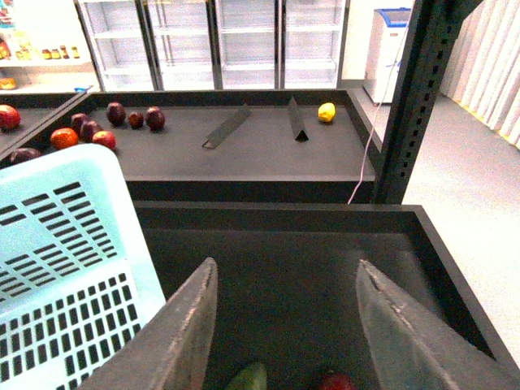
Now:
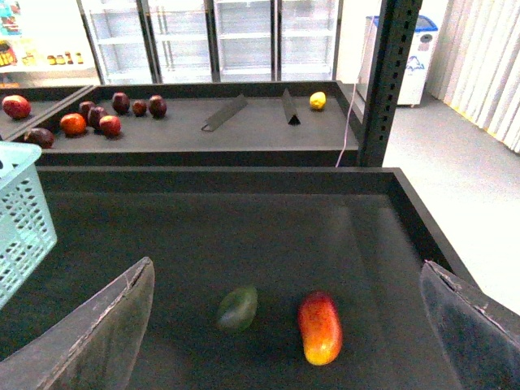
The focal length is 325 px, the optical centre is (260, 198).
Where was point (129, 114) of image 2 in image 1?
[125, 125]
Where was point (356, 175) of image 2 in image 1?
[373, 214]
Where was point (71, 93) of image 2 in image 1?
[63, 101]
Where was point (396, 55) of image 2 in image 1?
[425, 88]
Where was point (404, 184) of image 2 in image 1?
[427, 228]
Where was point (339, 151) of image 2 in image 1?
[354, 183]
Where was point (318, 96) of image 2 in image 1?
[327, 107]
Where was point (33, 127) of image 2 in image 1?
[22, 144]
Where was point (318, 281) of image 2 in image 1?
[335, 353]
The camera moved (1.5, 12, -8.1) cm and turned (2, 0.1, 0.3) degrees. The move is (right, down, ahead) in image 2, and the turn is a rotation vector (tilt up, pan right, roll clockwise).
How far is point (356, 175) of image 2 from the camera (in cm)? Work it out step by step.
Match in image 1: (373, 214)
Lens distortion: small
With the camera's turn undone = (373, 214) rotated by (-2, -0.1, -0.3) degrees = (373, 225)
Parallax in y = 225 - 175 = 50 px
Pixels from centre = 225 - 198 = 27 px
Depth = (focal length × move down - pixels from centre × move ahead) / parallax = (325 × 12 - 27 × (-8.1)) / 50 = (3900 - (-218.7)) / 50 = 4118.7 / 50 = 82.4 cm
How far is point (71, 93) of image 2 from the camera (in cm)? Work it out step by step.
Match in image 1: (63, 101)
Lens distortion: small
With the camera's turn undone = (63, 101) rotated by (-2, -0.1, -0.3) degrees = (64, 114)
Parallax in y = 114 - 93 = 21 px
Pixels from centre = 114 - 198 = -84 px
Depth = (focal length × move down - pixels from centre × move ahead) / parallax = (325 × 12 - (-84) × (-8.1)) / 21 = (3900 - 680.4) / 21 = 3219.6 / 21 = 153.3 cm
